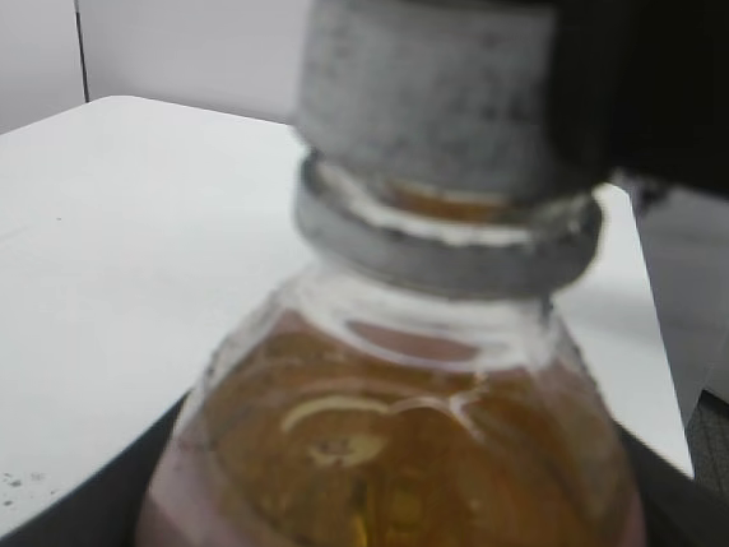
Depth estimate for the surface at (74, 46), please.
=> 30.2 in
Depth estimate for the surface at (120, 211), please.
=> 20.2 in
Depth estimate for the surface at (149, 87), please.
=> 30.4 in
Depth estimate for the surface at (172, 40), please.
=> 28.7 in
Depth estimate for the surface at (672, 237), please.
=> 26.0 in
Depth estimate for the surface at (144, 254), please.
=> 18.0 in
